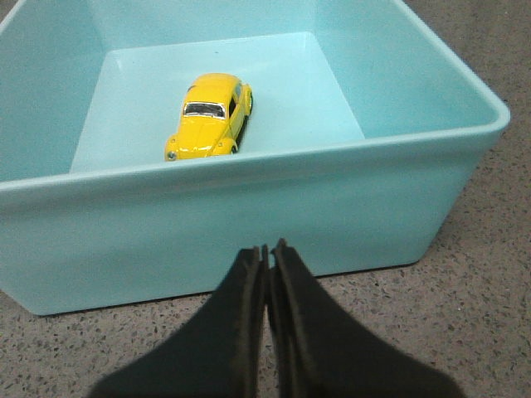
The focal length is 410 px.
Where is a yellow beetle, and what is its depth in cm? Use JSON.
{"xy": [218, 101], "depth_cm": 29.0}
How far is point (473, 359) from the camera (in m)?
0.196
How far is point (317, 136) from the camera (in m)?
0.316
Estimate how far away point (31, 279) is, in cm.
18.7
